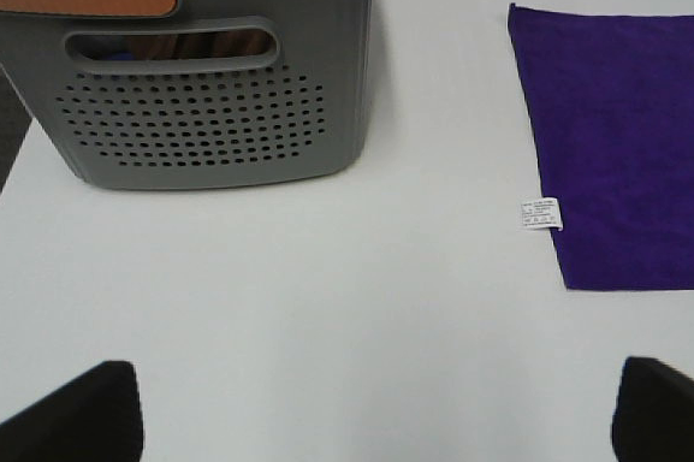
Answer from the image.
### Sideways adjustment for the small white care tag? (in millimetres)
Right 130 millimetres.

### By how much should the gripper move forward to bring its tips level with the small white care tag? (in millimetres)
Approx. 337 millimetres.

